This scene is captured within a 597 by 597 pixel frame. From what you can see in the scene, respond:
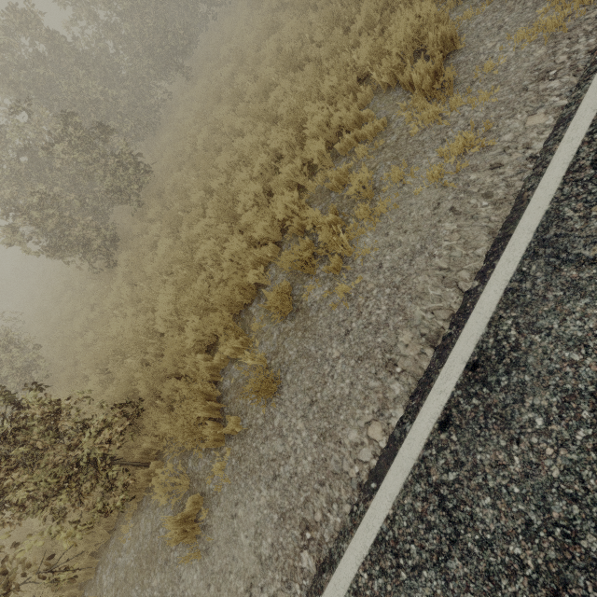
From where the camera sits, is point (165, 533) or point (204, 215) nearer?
point (165, 533)

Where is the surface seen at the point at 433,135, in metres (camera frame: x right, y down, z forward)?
(1.95, -2.36, 4.33)

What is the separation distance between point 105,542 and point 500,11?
1091 cm

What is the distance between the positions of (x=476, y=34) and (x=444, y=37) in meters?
0.46

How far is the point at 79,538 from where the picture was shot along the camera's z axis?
392 cm

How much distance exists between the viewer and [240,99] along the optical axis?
9742mm

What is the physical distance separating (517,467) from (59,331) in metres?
15.2

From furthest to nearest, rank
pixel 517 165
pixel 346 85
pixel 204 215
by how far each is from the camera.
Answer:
1. pixel 204 215
2. pixel 346 85
3. pixel 517 165

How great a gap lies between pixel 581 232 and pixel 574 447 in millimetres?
1771

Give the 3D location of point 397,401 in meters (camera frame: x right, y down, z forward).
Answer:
(1.04, 1.08, 3.12)

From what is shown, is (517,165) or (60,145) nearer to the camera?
(517,165)

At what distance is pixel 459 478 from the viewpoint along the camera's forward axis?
2.43 m

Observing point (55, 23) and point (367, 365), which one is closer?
point (367, 365)

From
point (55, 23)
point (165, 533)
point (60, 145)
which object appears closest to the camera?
point (165, 533)

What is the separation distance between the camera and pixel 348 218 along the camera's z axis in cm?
473

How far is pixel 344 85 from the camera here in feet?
19.6

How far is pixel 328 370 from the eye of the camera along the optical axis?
3826mm

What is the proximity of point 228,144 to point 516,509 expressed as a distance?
9798mm

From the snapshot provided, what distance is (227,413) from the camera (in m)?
4.65

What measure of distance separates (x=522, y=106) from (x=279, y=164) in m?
4.57

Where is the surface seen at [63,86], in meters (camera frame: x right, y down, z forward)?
(-9.34, -8.45, 11.88)

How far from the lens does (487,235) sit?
3.22m

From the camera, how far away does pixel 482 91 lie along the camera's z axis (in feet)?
12.9
